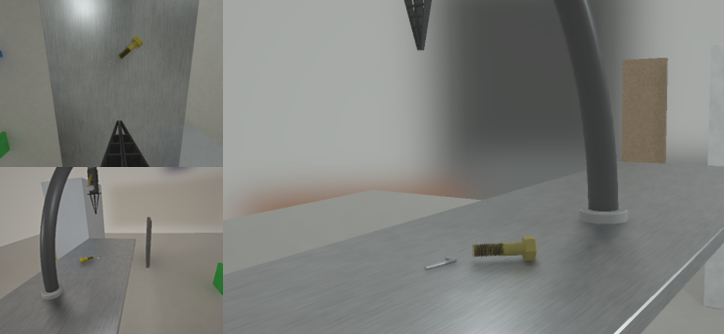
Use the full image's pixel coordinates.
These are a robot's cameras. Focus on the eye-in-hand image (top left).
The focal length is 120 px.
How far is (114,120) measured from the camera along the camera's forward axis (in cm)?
48.0

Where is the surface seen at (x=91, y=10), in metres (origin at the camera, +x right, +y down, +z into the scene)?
(-0.067, -0.244, 0.392)

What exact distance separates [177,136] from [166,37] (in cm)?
40.8

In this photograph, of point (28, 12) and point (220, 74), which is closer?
point (28, 12)

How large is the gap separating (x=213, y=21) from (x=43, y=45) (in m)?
1.765

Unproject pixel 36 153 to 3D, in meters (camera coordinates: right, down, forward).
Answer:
(-0.984, 0.921, 1.528)

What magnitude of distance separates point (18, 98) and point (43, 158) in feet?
2.817

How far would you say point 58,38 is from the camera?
411mm

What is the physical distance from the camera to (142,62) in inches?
16.88

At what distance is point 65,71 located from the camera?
436 mm

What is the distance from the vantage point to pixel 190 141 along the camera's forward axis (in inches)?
45.52

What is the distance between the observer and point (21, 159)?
154.8 cm

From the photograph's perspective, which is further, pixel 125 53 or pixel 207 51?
pixel 207 51

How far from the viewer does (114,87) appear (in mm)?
449

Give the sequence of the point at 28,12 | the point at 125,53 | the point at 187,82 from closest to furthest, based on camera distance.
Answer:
the point at 125,53 < the point at 187,82 < the point at 28,12

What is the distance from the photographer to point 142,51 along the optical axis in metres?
0.420

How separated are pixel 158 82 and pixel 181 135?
25.6cm
